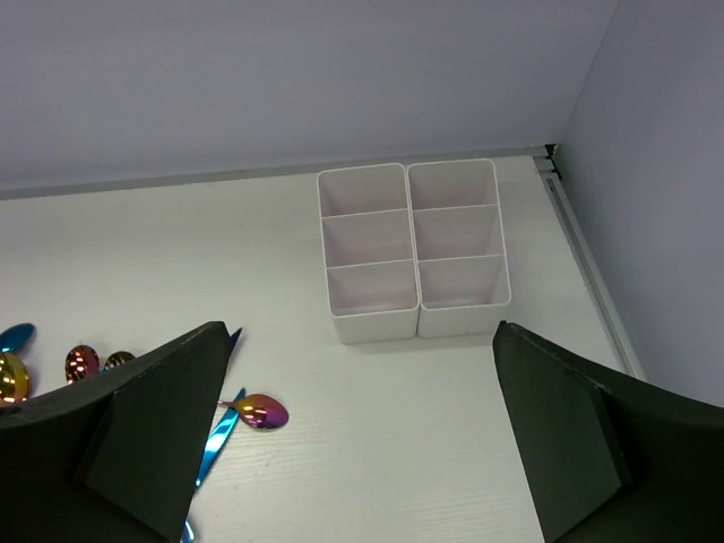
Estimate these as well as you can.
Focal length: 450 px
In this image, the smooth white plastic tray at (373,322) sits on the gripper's right.
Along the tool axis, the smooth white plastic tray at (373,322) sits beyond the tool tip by 7.3 inches.
